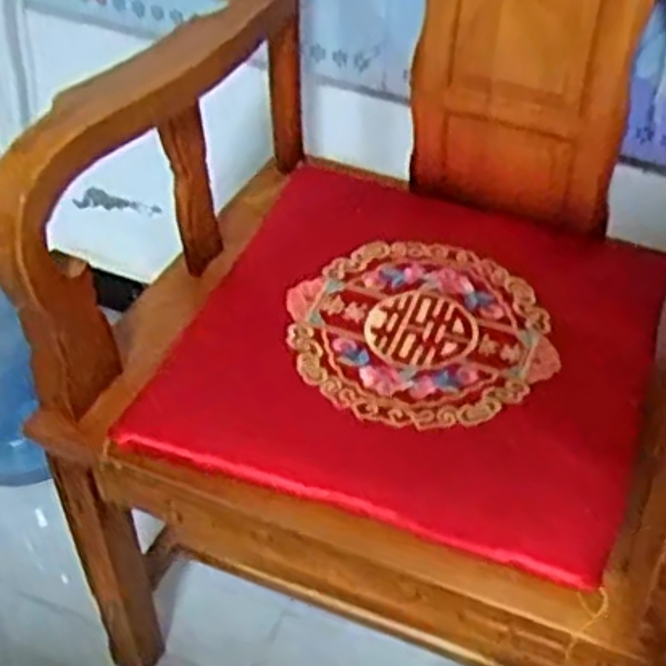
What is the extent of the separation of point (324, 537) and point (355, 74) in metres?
0.567

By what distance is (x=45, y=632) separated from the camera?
121.2cm

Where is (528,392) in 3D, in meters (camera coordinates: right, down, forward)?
(0.165, 0.051, 0.801)

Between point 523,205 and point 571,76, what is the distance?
0.442 feet

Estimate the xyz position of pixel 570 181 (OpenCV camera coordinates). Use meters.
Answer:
(0.228, -0.145, 0.911)

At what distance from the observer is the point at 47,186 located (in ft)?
2.263

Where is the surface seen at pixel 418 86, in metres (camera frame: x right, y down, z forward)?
(0.083, -0.235, 0.921)

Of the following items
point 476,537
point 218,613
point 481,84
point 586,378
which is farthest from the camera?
point 218,613

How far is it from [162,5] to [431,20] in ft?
1.344

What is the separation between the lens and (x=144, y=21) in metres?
1.191

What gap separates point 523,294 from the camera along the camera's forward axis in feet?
2.918

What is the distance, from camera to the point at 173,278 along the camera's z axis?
0.943 meters

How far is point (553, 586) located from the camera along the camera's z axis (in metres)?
0.690

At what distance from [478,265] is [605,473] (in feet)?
0.871

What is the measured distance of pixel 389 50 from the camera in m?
1.070

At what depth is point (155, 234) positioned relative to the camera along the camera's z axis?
4.860 ft

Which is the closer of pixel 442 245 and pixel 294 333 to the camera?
pixel 294 333

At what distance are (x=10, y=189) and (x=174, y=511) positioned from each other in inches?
11.85

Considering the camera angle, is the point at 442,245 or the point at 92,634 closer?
the point at 442,245

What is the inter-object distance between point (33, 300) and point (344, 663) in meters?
0.643

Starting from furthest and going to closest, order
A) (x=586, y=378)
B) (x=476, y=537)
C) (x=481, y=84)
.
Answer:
(x=481, y=84), (x=586, y=378), (x=476, y=537)

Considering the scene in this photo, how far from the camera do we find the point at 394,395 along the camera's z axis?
0.801 m

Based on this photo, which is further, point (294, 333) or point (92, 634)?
point (92, 634)
